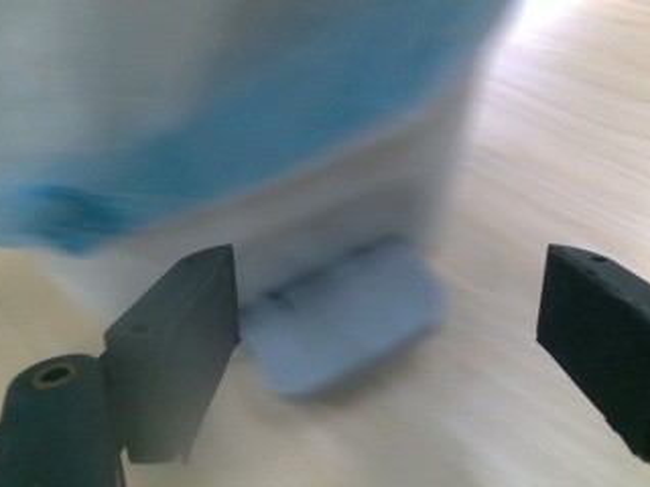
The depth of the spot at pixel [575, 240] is 19.9 centimeters.
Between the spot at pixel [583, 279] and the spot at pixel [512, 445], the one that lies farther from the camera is the spot at pixel [512, 445].
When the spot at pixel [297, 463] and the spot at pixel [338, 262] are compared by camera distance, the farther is the spot at pixel [338, 262].
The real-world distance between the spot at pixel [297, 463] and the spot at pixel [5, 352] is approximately 13.4 centimeters.
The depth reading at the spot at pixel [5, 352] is 19.3 centimeters.
